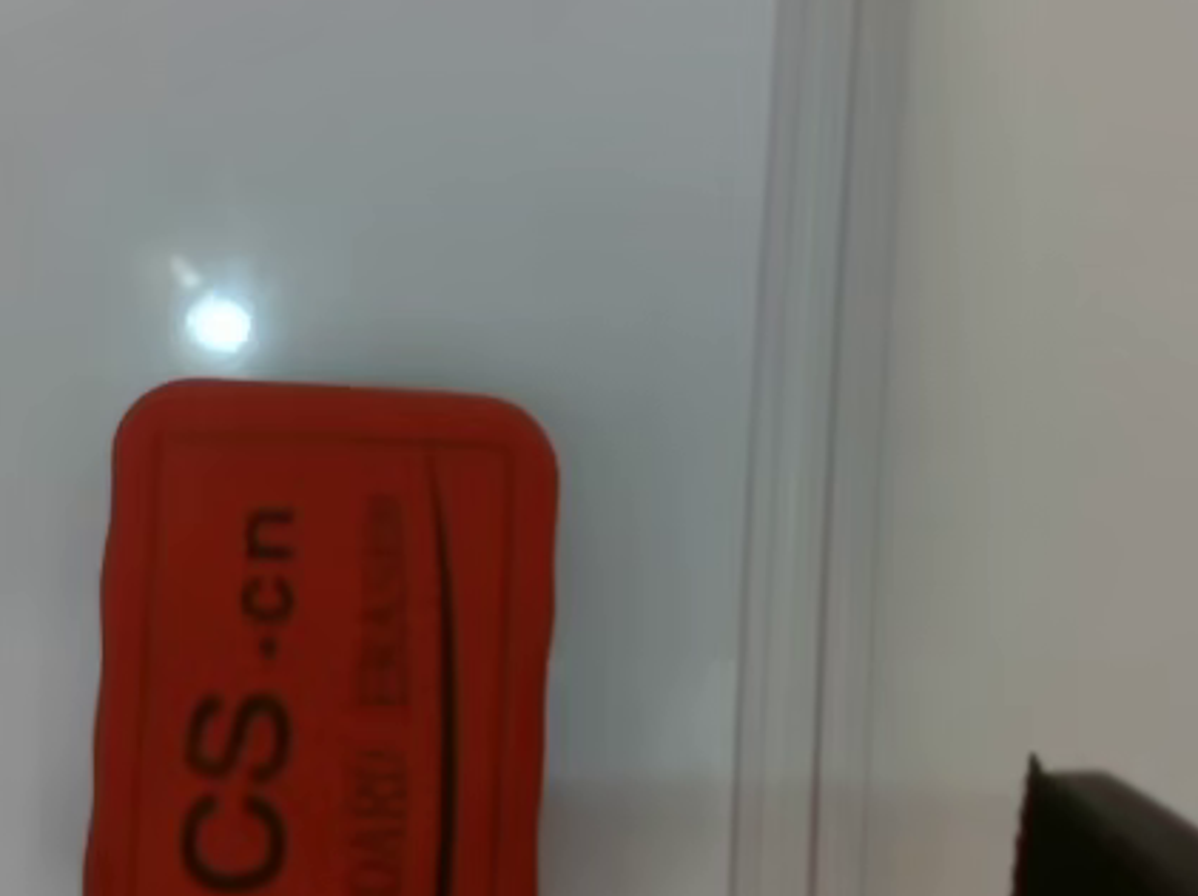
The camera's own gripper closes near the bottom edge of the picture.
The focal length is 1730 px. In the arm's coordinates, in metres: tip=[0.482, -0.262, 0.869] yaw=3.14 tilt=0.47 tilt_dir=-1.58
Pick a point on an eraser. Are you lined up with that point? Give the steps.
Eraser: at (325, 721)
Spot straight below the gripper: (345, 727)
Gap right in the image: about -0.002 m
Gap up in the image: about 0.001 m
Image right, in the arm's axes = (cos(yaw), sin(yaw)) = (cos(3.14), sin(3.14)) = (-1.000, 0.002)
Image up, in the arm's axes = (-sin(yaw), cos(yaw)) = (-0.002, -1.000)
Move = gap right * image right + gap up * image up = -0.002 * (-1.000, 0.002) + 0.001 * (-0.002, -1.000) = (0.002, -0.001) m
New position = tip + move = (0.482, -0.262) + (0.002, -0.001) = (0.484, -0.263) m
Distance to move = sqrt(0.002^2 + (-0.001)^2) = 0.002 m
Lined up (within 0.02 m)? 0.002 < 0.02, so yes
